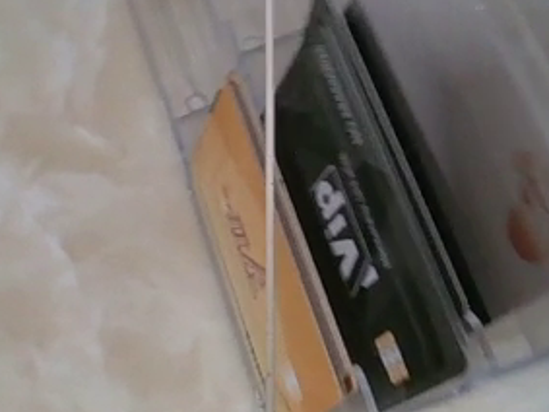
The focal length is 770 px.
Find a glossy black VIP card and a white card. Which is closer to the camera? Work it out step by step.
Glossy black VIP card: pixel (361, 226), depth ≈ 18.1 cm
White card: pixel (499, 154), depth ≈ 15.3 cm
Depths: 15.3 < 18.1
Closer to the camera: white card
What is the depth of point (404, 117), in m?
0.178
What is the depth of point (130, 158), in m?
0.255
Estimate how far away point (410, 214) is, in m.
0.164
